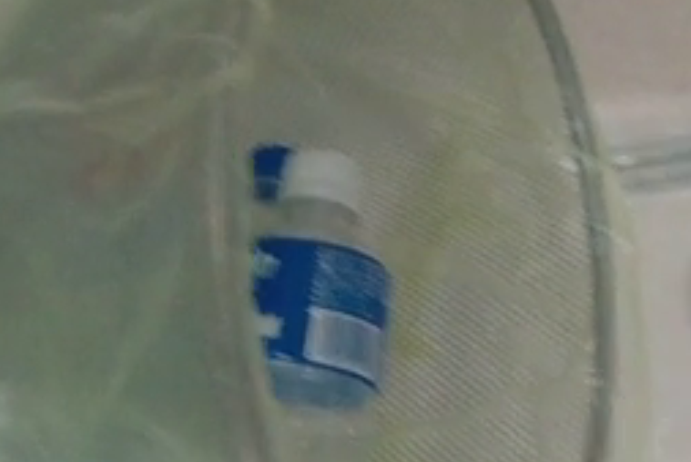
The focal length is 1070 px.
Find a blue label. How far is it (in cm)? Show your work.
Pixel: (320, 293)
Opposite edges: (322, 241), (322, 403)
Span in pixels = 403 - 241 = 162 px
Real span ≈ 5.6 cm
Distance from the camera = focal length × real span / span in pixels = 1070 × 5.6 / 162 = 37.0 cm
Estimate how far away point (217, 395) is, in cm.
22.1
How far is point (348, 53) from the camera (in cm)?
43.6
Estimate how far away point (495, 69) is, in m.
0.430
